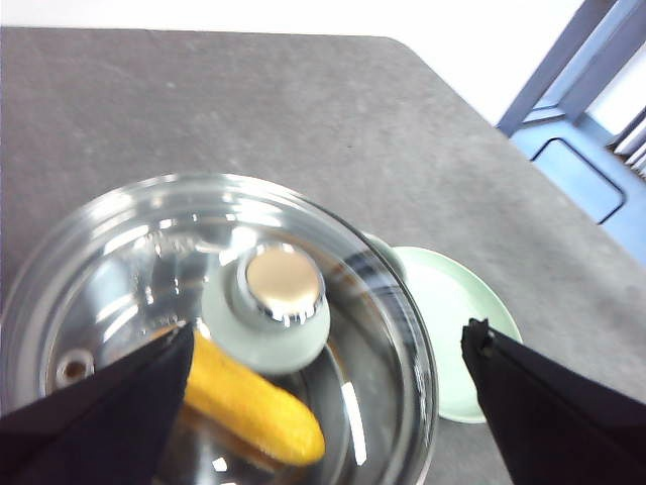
Between the small smooth yellow-orange corn cob at (252, 403) and pixel (163, 158), which is further from where the shot was taken? Reply in plain English.
Pixel (163, 158), I'd say.
Between pixel (108, 127) and pixel (62, 207), which is further from where the shot was taken? Reply in plain English.
Pixel (108, 127), I'd say.
Between pixel (399, 324) and pixel (251, 290), which is further from where the shot was taken? Reply in plain English.
Pixel (399, 324), I'd say.
From this vantage point, how far off is pixel (28, 43)? Reply in plain English.
Close to 22.4 in.
Tell me the distance from the camera to pixel (545, 341). Reply in plain English.
The camera is 21.9 in from pixel (545, 341).
